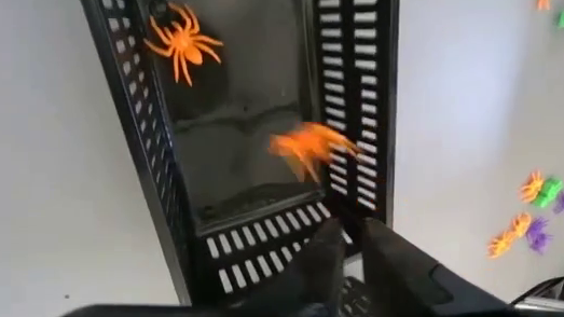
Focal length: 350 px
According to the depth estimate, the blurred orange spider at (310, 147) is 21.2 centimeters from the camera.
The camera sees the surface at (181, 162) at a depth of 18.5 centimeters.
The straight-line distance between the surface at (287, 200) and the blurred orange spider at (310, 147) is 3.6 centimeters.
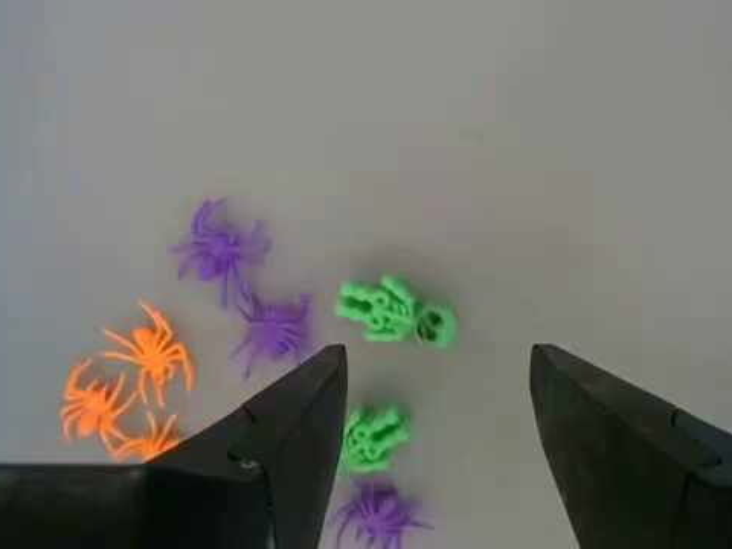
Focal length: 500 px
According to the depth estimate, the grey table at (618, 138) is 13.8 centimeters from the camera.
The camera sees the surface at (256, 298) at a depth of 16.5 centimeters.
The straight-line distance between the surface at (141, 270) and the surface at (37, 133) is 5.9 centimeters.
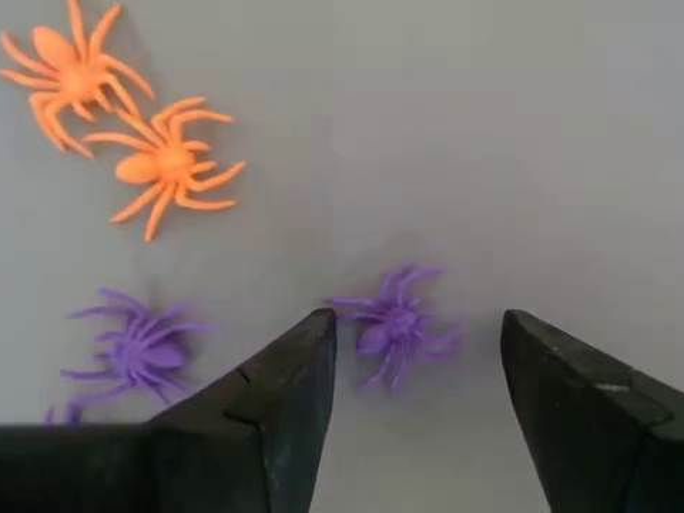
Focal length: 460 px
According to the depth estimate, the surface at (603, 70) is 10.1 centimeters from the camera.
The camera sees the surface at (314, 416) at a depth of 7.7 centimeters.
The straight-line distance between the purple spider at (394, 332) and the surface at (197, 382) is 4.7 centimeters.
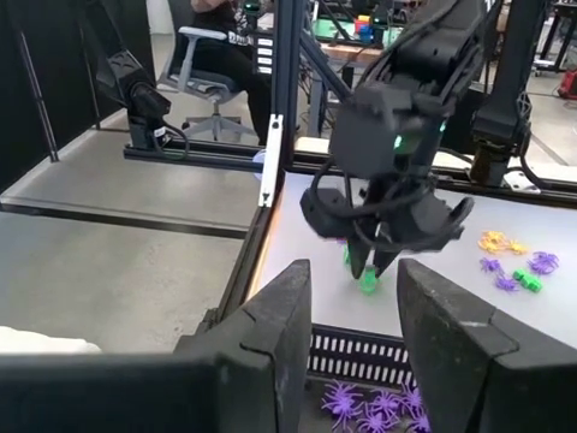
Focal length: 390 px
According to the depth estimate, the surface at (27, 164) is 216.3 centimeters from the camera.
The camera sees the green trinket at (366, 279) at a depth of 46.9 centimeters.
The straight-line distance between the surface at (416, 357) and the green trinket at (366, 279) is 38.8 centimeters.
